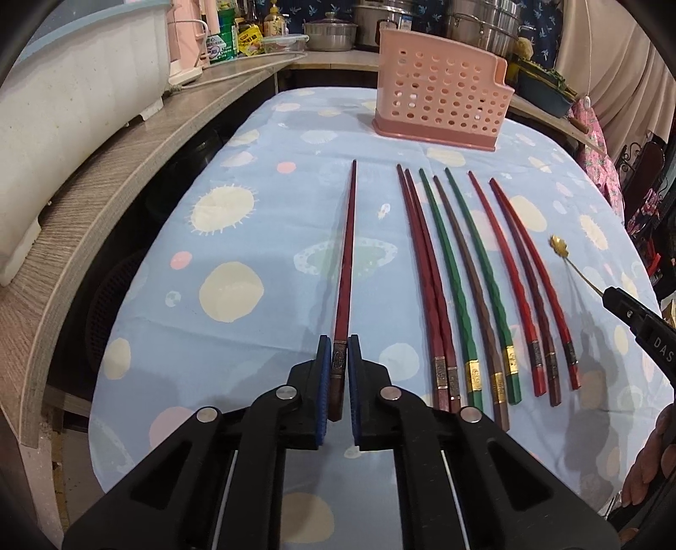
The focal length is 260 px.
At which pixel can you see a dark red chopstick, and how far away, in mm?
(347, 254), 187 mm

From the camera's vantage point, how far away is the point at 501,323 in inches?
6.05

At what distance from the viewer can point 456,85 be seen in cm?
23.0

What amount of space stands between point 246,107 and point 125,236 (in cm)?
37.0

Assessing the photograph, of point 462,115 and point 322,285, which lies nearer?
point 322,285

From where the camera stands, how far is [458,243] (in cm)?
19.7

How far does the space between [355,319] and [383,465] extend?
0.296ft

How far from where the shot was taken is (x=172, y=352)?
0.462 ft

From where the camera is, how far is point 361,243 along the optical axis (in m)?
0.20

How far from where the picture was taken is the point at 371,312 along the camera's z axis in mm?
163

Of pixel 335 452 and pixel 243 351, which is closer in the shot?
pixel 335 452

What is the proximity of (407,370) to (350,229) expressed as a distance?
11.2cm

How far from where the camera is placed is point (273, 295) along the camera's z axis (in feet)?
0.55

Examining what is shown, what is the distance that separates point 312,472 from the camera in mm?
108

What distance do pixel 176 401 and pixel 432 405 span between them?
15.4cm

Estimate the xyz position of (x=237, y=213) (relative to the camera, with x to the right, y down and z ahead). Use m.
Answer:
(-0.089, -0.053, 0.212)

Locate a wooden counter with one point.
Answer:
[105, 190]

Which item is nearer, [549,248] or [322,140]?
[549,248]

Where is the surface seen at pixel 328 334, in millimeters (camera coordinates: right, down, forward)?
(-7, 37, 154)
